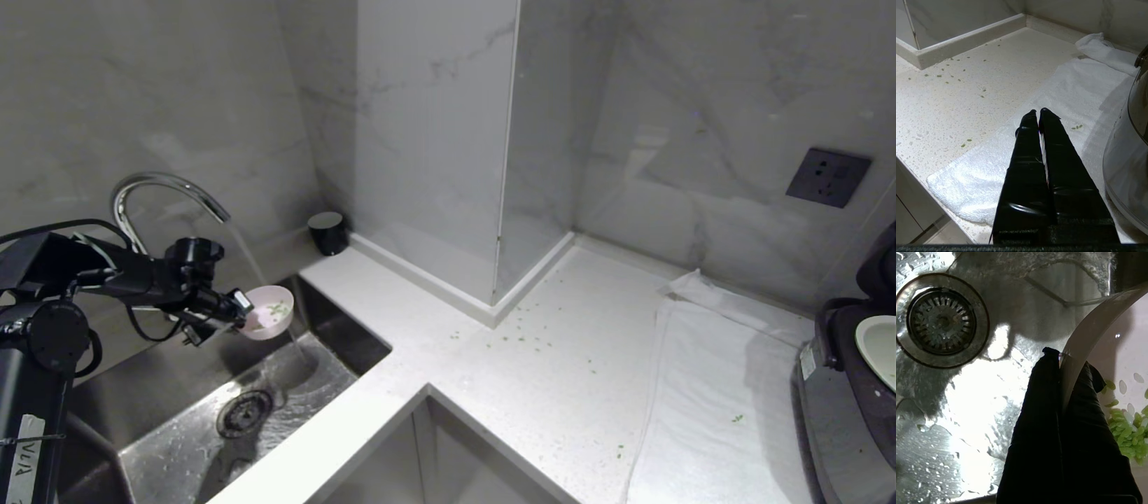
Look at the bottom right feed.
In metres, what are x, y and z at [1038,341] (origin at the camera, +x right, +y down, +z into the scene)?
(0.023, -0.049, 0.362)

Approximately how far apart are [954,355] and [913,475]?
181mm

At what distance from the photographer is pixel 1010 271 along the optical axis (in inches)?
12.91

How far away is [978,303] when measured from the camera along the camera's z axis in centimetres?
32.9

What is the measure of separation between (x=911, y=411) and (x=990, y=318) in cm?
15.7

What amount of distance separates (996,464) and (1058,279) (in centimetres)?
28.0

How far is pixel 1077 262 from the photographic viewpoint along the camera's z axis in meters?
0.343

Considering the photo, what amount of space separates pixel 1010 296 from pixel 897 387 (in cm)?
18.1

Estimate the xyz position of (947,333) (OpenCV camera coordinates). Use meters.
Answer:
(-0.092, -0.055, 0.331)

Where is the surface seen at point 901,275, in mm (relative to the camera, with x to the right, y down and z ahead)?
(-134, -114, 300)

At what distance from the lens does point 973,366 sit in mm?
349

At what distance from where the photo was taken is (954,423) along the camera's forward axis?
36.5 centimetres

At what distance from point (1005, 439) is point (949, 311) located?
19.5 centimetres

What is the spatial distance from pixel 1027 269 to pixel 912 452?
0.286 metres

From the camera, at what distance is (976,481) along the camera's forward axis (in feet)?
1.310

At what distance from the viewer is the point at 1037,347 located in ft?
1.194

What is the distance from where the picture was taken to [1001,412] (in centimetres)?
37.5

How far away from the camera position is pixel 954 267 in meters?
0.311
